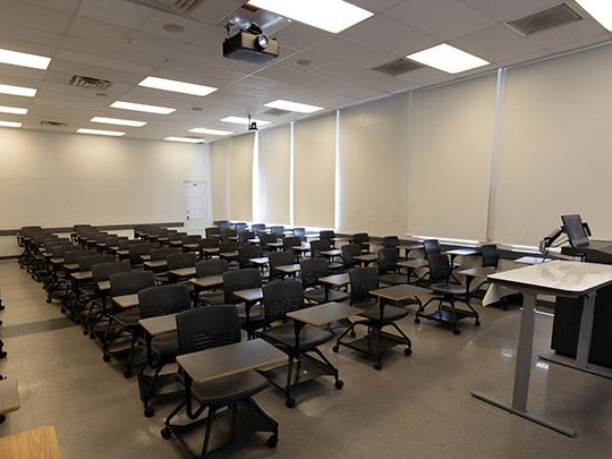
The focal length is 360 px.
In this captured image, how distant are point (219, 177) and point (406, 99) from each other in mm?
8229

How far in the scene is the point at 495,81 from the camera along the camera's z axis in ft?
19.4

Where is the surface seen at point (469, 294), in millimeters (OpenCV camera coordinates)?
(2178, 858, 4689)

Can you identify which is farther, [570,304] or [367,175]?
[367,175]

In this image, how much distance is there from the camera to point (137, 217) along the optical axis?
41.3ft

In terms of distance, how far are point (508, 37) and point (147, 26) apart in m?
4.41

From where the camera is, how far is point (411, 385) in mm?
3349

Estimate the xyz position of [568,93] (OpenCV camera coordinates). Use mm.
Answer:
(3864, -2001, 5163)

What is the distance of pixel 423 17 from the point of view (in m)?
3.95

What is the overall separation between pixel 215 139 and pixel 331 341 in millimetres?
10606

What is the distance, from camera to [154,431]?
2.74 metres

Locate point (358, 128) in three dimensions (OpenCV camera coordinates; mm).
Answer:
(1212, -2307, 8138)

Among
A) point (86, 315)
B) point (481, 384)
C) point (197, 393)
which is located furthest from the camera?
point (86, 315)

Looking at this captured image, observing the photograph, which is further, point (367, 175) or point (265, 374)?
point (367, 175)

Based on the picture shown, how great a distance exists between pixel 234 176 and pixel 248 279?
886 centimetres

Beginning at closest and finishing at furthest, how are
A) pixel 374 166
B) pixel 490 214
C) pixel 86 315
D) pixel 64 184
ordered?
1. pixel 86 315
2. pixel 490 214
3. pixel 374 166
4. pixel 64 184

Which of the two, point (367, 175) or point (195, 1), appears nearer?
point (195, 1)

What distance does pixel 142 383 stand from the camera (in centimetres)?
312

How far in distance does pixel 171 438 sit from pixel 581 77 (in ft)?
21.7

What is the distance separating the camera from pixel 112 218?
478 inches

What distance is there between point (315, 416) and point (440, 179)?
17.2 feet

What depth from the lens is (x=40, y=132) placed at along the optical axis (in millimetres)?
10929

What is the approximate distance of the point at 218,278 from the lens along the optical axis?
15.2 feet
